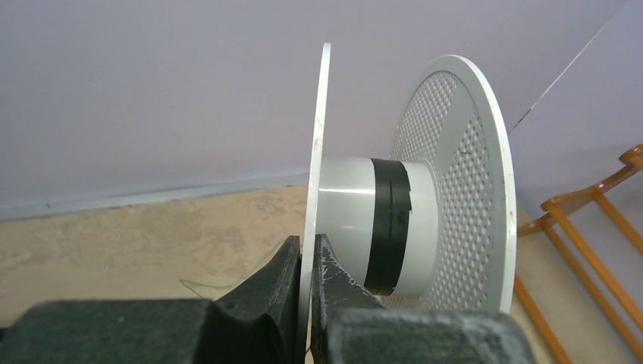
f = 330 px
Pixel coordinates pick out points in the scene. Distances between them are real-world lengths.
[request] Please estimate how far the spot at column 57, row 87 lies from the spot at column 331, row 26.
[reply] As the crow flies, the spot at column 57, row 87 to the spot at column 331, row 26 is 0.390 m.
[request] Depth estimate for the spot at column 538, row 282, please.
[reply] The camera sees the spot at column 538, row 282 at a depth of 0.673 m.
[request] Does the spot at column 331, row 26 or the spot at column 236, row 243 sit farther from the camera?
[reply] Comparing how far the spot at column 331, row 26 and the spot at column 236, row 243 are from the camera, the farther is the spot at column 236, row 243.
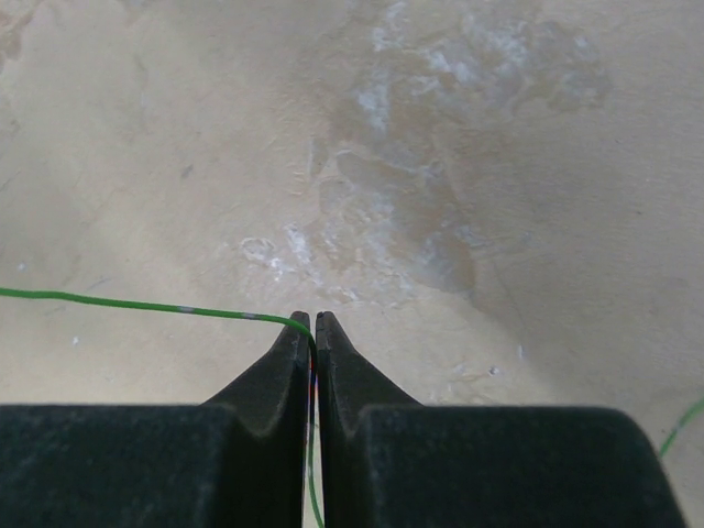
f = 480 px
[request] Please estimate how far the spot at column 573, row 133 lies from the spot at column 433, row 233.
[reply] As the crow flies, the spot at column 573, row 133 to the spot at column 433, row 233 is 0.063 m.
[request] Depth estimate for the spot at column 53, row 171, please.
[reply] The camera sees the spot at column 53, row 171 at a depth of 0.294 m.
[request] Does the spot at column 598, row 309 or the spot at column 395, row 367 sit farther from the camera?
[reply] Comparing how far the spot at column 598, row 309 and the spot at column 395, row 367 are from the camera, the farther is the spot at column 395, row 367.
